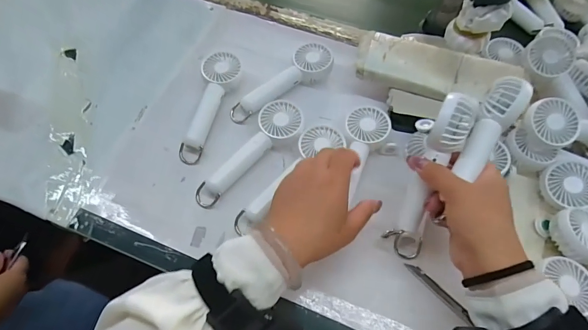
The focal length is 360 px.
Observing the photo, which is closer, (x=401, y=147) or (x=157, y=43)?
(x=401, y=147)

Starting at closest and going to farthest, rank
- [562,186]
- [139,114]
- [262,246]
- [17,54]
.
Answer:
1. [262,246]
2. [562,186]
3. [139,114]
4. [17,54]

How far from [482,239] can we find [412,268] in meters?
0.113

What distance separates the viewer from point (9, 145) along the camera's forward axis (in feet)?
1.473

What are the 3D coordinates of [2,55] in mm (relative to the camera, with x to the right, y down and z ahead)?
(-436, -164, 533)

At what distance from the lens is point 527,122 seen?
41.2 cm

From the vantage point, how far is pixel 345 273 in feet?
1.256

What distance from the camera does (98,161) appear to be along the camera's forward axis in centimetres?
44.8

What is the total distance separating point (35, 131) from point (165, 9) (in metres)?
0.272

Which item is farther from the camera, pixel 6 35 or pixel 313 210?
pixel 6 35

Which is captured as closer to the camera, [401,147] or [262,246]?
[262,246]

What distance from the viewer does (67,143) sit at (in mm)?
461

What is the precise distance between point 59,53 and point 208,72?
248 mm

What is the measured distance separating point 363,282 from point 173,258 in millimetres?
208

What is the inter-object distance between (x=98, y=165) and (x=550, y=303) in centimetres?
47.8

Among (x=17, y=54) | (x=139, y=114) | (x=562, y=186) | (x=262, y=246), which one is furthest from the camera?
(x=17, y=54)

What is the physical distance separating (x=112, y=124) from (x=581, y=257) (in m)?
0.562

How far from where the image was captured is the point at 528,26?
22.61 inches

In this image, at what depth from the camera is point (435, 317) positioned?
1.176 ft

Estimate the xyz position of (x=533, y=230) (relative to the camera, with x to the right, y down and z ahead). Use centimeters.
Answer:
(27.0, 7.4, 40.1)

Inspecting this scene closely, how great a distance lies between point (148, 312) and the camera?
25.8 centimetres

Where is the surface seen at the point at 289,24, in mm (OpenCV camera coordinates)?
(-7, -225, 571)

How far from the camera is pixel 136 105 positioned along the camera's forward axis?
19.19 inches
